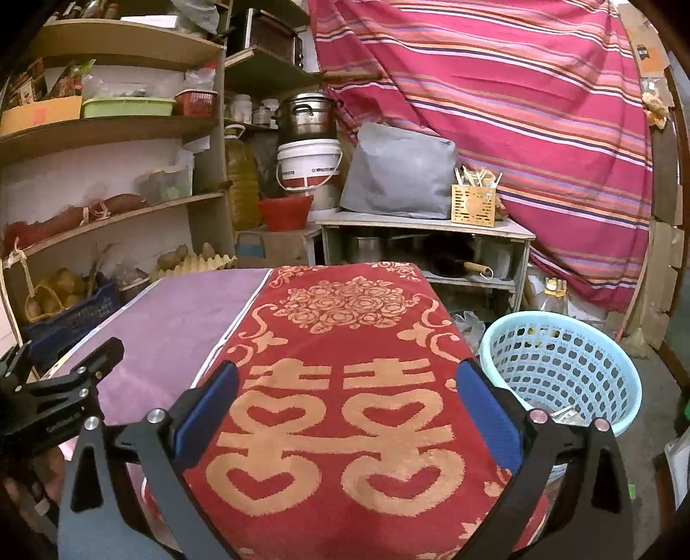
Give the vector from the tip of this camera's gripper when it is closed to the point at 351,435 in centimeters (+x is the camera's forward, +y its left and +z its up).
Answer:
(7.8, -0.4, -9.9)

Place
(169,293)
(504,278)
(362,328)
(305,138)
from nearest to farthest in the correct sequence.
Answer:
(362,328) → (169,293) → (504,278) → (305,138)

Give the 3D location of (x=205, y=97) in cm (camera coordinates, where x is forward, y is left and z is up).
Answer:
(68.4, 50.8, 67.2)

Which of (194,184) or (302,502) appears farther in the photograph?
(194,184)

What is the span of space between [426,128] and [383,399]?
1167mm

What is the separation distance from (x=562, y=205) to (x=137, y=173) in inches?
70.08

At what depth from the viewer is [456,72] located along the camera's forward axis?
2.762 ft

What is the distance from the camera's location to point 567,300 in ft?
3.449

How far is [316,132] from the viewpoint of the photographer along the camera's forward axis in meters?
1.009

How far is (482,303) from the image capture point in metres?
1.093

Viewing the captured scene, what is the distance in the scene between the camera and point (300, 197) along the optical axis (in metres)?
0.940

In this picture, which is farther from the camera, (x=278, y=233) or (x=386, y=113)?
(x=386, y=113)

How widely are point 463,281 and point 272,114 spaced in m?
1.206

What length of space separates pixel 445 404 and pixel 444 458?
0.212 feet

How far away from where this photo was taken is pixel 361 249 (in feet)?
3.405

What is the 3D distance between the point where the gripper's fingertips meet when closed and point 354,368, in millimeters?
176

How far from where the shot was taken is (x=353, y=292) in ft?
1.618

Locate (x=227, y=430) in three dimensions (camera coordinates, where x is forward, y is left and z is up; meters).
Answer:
(0.208, 0.114, -0.142)

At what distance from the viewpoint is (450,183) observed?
2.708ft

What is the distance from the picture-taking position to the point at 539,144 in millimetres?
825

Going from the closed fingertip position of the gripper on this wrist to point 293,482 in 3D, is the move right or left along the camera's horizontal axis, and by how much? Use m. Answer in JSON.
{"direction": "left", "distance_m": 0.042}

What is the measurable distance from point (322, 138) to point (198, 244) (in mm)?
717

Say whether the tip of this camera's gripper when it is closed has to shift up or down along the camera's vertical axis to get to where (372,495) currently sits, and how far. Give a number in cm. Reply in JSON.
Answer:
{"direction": "down", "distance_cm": 12.2}

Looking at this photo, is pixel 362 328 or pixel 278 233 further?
pixel 278 233

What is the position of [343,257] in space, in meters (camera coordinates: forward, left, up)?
(1.097, 0.012, 0.105)

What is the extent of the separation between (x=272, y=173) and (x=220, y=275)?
0.810m

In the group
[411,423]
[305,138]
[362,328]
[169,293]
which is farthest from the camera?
[305,138]
